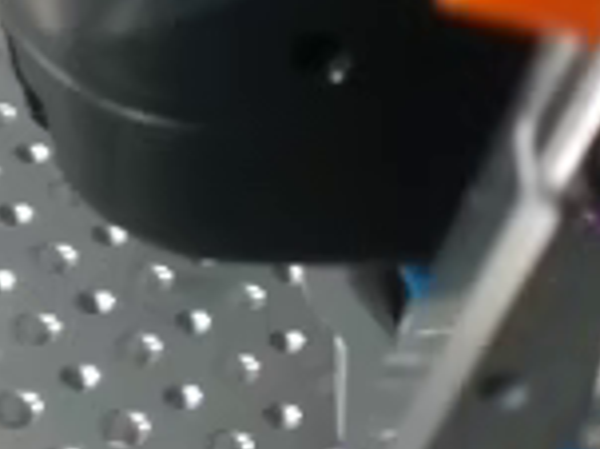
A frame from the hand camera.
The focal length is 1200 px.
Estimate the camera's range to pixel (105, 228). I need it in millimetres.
258 mm.
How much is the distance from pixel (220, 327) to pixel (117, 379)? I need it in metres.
0.026 m.
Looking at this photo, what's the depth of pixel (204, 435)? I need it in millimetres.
225 mm.
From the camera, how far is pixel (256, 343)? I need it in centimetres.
24.5 cm.
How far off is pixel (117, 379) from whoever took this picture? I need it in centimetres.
22.9 cm.
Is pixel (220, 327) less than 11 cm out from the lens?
No.
